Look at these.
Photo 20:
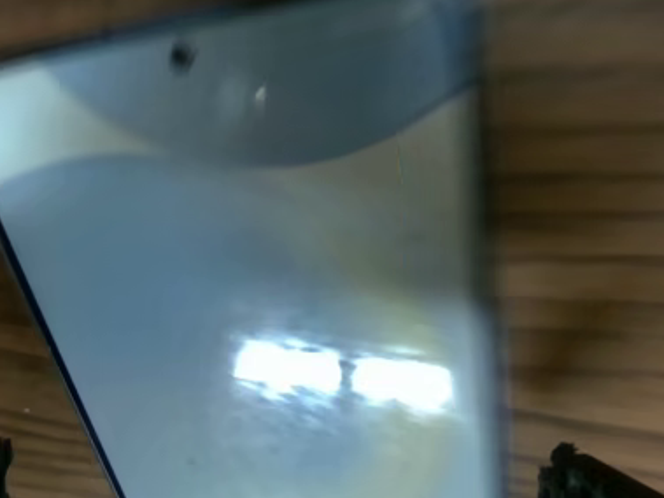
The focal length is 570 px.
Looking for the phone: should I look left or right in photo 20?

left

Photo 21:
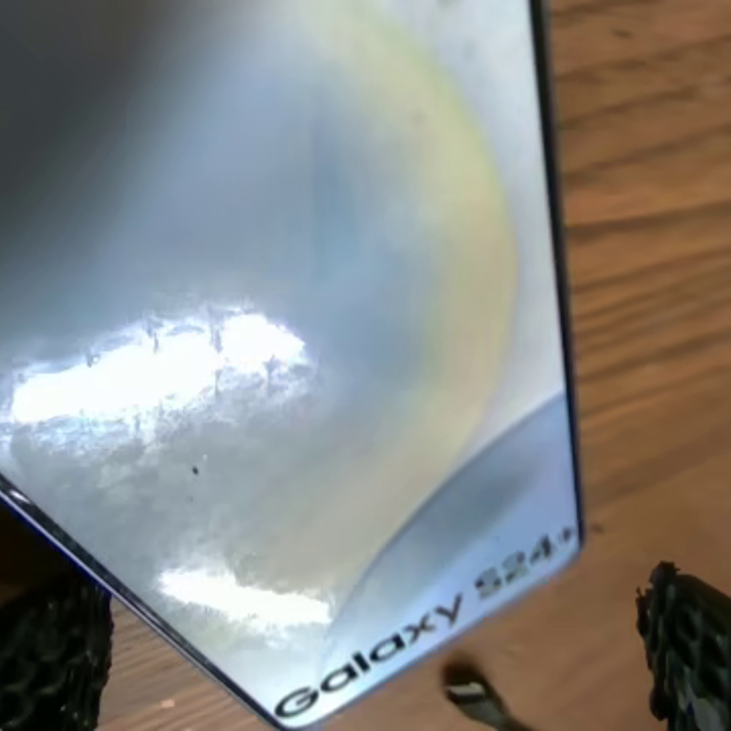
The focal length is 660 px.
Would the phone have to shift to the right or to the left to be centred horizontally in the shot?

right

